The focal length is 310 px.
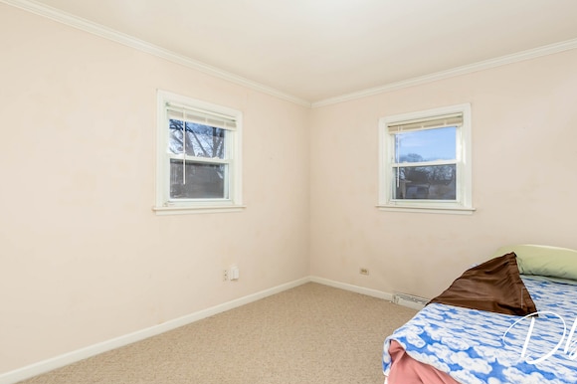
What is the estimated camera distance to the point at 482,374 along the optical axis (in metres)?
1.22

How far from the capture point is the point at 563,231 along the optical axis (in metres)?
2.57

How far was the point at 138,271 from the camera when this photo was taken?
2.63 metres

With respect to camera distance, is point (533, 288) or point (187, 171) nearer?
point (533, 288)

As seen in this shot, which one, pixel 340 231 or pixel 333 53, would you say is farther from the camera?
pixel 340 231

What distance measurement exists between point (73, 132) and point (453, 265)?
3.56m

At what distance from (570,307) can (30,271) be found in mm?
3382

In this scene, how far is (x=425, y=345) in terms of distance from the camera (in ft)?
4.52

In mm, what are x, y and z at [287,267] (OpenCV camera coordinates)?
(-16, 975, 4008)

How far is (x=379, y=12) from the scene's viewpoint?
2.17 m

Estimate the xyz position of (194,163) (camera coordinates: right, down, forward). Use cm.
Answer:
(-94, -28, 312)

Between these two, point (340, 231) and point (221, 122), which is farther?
point (340, 231)

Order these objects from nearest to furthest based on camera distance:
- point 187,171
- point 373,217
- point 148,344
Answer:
1. point 148,344
2. point 187,171
3. point 373,217

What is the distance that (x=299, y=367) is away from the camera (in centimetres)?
216

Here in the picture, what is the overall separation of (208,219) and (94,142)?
1198 mm

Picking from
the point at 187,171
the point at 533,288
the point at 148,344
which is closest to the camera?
the point at 533,288

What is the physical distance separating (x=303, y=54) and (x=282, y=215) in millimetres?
1923

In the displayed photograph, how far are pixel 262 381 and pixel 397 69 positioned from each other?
3003mm

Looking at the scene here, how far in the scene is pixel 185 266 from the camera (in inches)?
116

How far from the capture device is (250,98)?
3.55m

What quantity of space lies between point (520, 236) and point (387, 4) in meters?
2.30

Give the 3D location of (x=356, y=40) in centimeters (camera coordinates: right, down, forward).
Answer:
(56, -125, 256)

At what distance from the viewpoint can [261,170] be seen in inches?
145
